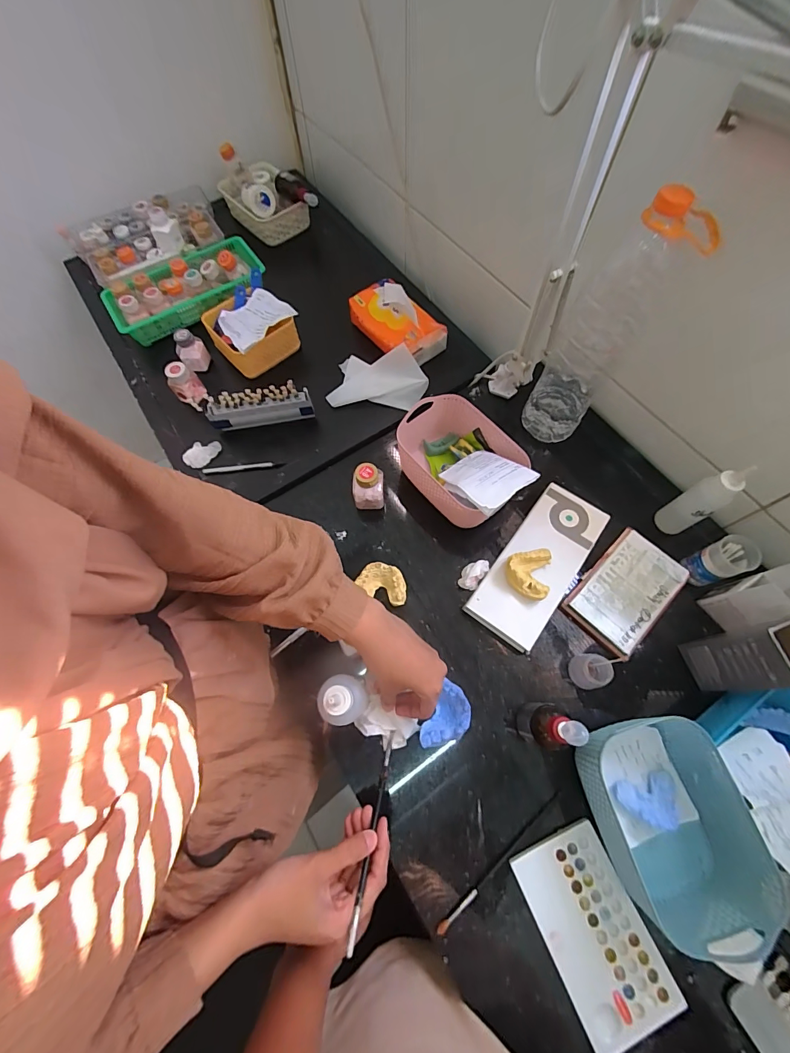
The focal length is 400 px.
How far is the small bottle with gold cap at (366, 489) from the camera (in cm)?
53.7
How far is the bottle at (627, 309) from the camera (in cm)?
49.0
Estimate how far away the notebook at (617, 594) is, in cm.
50.4
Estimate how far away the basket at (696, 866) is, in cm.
38.5
